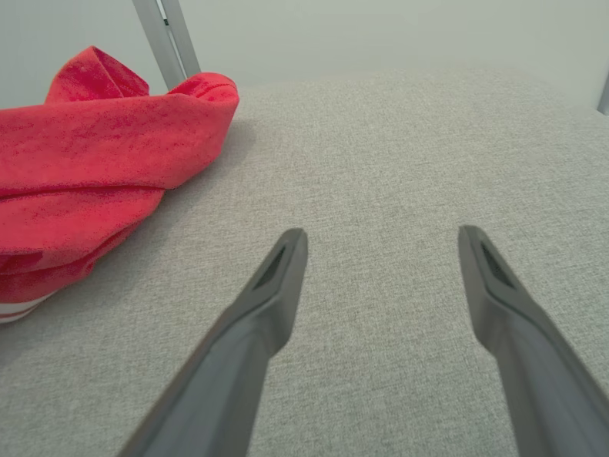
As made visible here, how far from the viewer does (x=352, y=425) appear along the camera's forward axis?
0.566 feet

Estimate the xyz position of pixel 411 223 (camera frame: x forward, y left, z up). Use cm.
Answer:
(24.2, -7.0, 0.3)

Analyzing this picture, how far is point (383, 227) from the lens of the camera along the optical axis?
0.24 meters

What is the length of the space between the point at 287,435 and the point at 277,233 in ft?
0.39

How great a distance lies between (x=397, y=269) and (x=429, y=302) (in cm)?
2.7

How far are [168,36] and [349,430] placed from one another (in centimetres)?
78.1

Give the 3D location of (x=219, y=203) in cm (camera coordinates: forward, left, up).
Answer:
(28.1, 5.9, 1.8)

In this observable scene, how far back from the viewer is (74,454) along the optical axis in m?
0.18

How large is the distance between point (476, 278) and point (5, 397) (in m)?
0.23

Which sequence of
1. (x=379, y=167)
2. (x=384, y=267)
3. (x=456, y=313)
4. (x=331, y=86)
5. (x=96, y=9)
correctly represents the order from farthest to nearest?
(x=96, y=9), (x=331, y=86), (x=379, y=167), (x=384, y=267), (x=456, y=313)

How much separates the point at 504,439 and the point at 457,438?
0.02 m

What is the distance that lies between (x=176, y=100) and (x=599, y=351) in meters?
0.29

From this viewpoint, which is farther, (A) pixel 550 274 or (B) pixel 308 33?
(B) pixel 308 33

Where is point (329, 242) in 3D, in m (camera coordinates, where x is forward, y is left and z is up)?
(0.240, -0.016, -0.009)

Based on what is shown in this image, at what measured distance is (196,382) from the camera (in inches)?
2.64

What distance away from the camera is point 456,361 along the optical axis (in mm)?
180

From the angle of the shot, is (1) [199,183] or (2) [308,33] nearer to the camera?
(1) [199,183]

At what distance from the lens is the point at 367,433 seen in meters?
0.17

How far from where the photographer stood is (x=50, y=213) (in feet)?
0.72

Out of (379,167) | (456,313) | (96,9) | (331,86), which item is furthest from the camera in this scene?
(96,9)

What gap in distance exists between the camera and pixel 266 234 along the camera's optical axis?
253 millimetres

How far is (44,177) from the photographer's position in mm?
229

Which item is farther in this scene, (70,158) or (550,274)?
(70,158)
